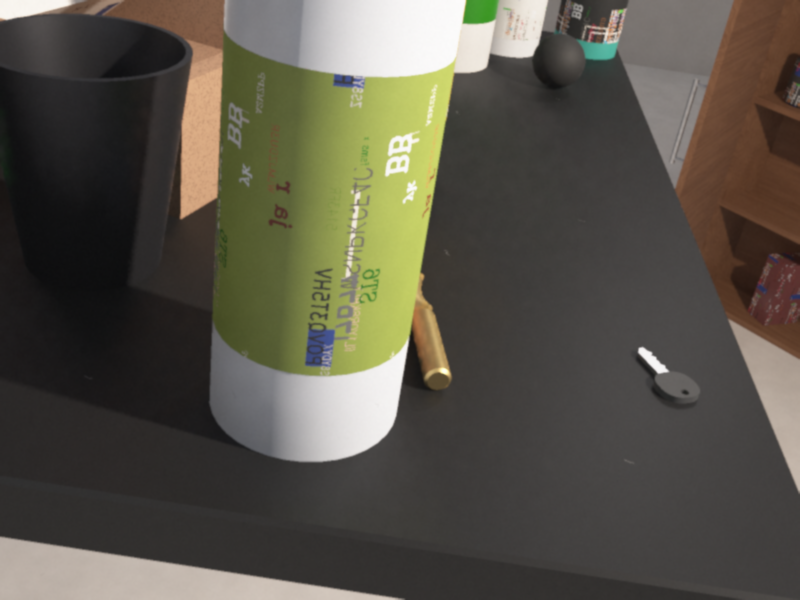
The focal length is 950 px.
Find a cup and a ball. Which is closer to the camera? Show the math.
Cup: at (90, 143), depth ≈ 39.0 cm
Ball: at (558, 60), depth ≈ 75.6 cm
Depths: 39.0 < 75.6
Answer: cup
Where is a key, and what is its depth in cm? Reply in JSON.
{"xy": [670, 381], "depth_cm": 43.2}
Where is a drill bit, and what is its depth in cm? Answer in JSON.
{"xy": [429, 344], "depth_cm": 41.6}
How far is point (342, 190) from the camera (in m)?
0.300
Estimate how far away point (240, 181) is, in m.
0.311
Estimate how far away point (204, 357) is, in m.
0.405
